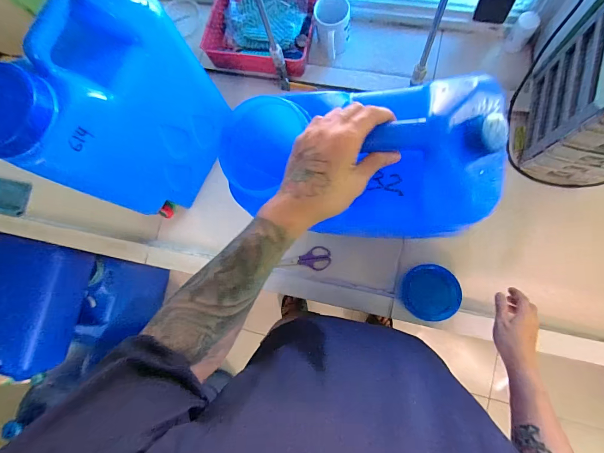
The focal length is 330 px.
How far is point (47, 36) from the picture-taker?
481 mm

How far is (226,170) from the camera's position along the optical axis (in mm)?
839

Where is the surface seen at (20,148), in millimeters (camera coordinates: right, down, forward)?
(-379, -103, 472)

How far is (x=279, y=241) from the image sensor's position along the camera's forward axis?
0.32 metres

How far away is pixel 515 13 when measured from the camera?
2.493 ft

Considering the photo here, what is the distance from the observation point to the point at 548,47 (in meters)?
0.69

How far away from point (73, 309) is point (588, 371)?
190.3cm

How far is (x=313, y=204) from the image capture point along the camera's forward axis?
31.9cm

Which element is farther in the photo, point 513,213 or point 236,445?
point 513,213

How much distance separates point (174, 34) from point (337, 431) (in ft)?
2.08

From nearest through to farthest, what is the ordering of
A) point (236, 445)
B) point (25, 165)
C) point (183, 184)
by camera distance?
point (236, 445) → point (25, 165) → point (183, 184)

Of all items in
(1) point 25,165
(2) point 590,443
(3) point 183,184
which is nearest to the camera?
(1) point 25,165

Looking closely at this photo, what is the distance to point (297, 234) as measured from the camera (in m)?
0.33

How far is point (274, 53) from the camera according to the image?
0.76 m

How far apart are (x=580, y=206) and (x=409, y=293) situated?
429 mm

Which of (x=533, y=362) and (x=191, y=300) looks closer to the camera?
(x=191, y=300)

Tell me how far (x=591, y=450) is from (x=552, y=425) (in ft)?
3.97

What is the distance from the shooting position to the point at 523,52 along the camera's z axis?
0.77m

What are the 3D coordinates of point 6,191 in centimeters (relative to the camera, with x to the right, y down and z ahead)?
(-88.1, -10.0, 103.8)

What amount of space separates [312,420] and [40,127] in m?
0.52

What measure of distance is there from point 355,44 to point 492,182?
2.143 ft

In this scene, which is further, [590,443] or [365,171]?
[590,443]

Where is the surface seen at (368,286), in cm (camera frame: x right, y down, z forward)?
(15.3, 13.9, 73.8)
